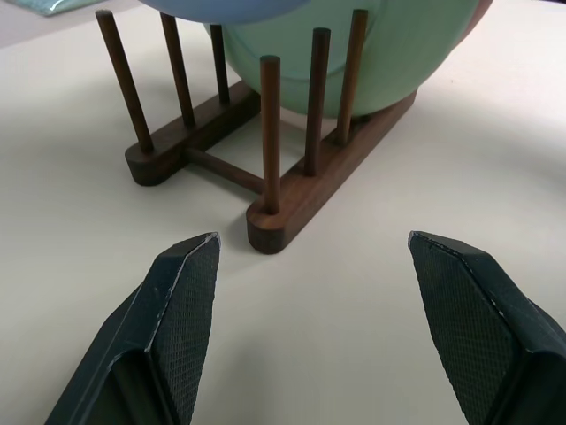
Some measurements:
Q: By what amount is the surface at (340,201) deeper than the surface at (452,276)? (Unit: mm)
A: 139 millimetres
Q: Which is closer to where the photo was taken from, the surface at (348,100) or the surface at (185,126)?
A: the surface at (348,100)
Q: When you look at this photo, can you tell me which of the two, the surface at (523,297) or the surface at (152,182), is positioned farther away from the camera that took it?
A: the surface at (152,182)
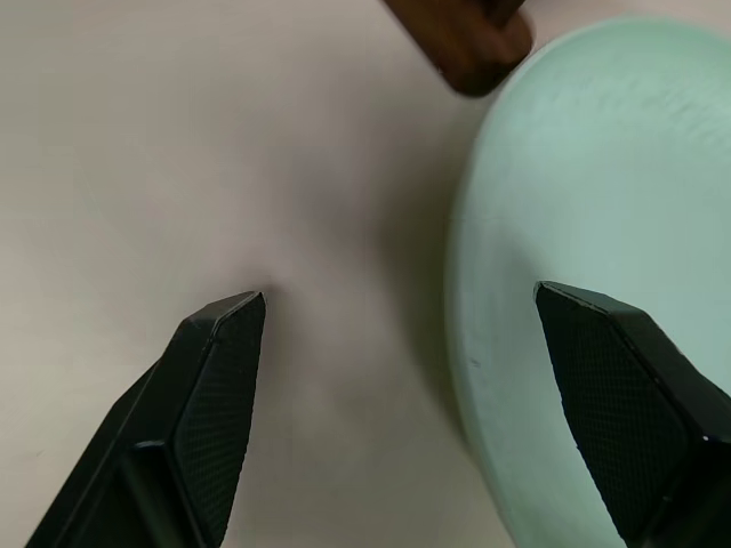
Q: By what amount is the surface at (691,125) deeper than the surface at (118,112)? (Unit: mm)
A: 54 millimetres
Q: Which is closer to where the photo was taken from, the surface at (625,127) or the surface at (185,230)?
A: the surface at (185,230)
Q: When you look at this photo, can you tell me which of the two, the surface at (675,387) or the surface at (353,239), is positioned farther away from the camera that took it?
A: the surface at (353,239)
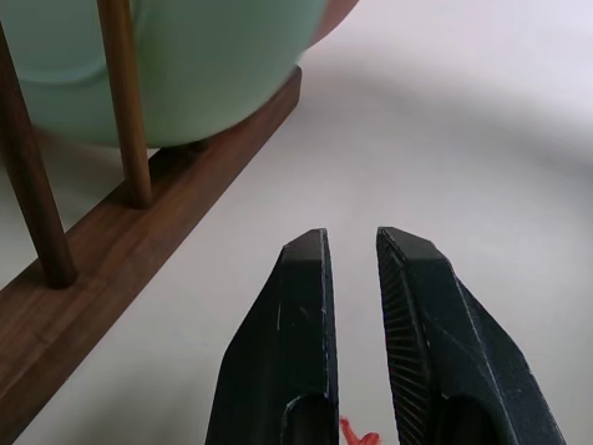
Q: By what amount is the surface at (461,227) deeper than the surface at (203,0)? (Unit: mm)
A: 80 millimetres
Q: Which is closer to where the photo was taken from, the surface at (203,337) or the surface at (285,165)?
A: the surface at (203,337)
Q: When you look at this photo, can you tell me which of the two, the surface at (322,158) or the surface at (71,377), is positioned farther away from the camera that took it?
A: the surface at (322,158)
